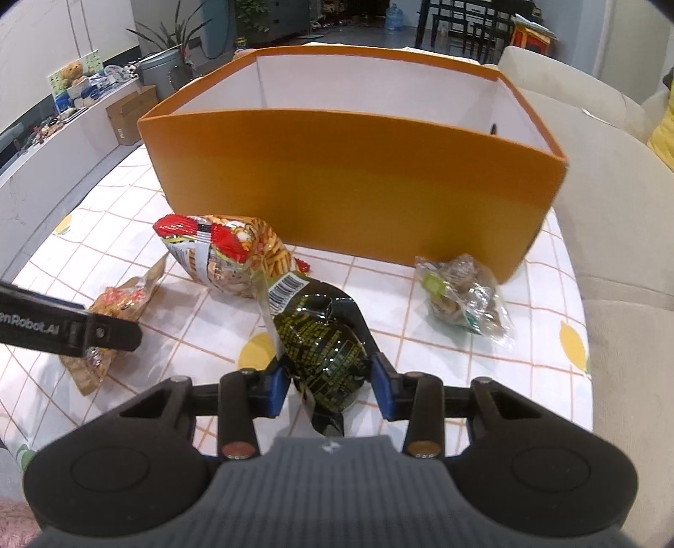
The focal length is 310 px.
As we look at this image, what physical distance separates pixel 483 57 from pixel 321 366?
3740 mm

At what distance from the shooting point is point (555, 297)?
20.9 cm

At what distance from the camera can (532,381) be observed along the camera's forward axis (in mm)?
171

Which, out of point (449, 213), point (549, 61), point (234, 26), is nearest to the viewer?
point (449, 213)

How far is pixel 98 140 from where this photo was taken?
45.49 inches

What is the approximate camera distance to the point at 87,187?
108.8 cm

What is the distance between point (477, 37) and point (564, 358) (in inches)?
155.43

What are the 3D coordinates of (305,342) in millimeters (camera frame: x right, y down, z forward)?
(-11, 23, 127)

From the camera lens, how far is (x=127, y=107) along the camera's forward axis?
1139mm

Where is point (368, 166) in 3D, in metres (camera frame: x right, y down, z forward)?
(0.021, -0.068, 0.171)

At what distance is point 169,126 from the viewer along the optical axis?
0.576 feet

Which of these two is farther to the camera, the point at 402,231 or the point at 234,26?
the point at 234,26

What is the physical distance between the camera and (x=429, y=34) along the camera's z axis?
8.945 ft

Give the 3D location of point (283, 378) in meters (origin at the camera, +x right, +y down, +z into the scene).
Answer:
(-0.018, 0.034, 0.113)

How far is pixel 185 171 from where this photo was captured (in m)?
0.206

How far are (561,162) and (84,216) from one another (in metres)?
0.458

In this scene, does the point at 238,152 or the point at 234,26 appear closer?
the point at 238,152

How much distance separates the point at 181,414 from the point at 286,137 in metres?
0.154

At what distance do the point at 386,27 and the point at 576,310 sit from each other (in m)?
4.787

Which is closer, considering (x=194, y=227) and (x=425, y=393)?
(x=425, y=393)

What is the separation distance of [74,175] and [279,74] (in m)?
1.451

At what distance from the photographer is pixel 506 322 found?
0.157 m

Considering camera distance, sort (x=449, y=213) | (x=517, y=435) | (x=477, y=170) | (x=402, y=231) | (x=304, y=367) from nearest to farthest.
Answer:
(x=517, y=435) < (x=304, y=367) < (x=477, y=170) < (x=449, y=213) < (x=402, y=231)
